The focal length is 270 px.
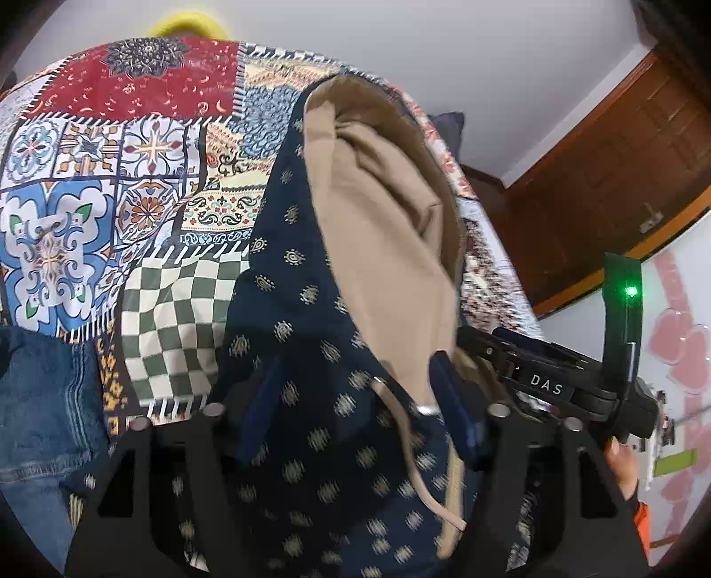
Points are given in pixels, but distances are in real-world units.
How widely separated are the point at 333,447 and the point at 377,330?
65mm

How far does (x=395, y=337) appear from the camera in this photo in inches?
5.81

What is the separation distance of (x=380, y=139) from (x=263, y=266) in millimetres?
119

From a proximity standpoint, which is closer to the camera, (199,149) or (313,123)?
(313,123)

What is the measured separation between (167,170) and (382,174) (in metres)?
0.169

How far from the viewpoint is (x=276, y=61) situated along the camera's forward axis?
23.4cm

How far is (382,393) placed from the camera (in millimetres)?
121

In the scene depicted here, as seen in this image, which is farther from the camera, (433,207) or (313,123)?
(433,207)

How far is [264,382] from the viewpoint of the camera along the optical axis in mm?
86

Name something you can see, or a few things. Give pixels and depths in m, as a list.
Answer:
- patchwork bedspread (133,187): 0.147 m
- navy patterned garment (310,355): 0.119 m
- beige drawstring (400,427): 0.118 m

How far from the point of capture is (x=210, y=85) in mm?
188

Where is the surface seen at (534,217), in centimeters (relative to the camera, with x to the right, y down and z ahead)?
(125.0, -48.8, 156.2)

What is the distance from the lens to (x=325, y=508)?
9.3 centimetres

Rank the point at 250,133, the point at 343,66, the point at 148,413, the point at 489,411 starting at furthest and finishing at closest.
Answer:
the point at 343,66
the point at 250,133
the point at 148,413
the point at 489,411

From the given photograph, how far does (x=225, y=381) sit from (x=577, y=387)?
0.185 metres

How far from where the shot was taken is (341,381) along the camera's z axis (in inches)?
4.64

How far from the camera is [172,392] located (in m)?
0.118

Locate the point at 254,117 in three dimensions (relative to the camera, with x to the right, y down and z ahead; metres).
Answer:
(-0.092, -0.155, 0.201)
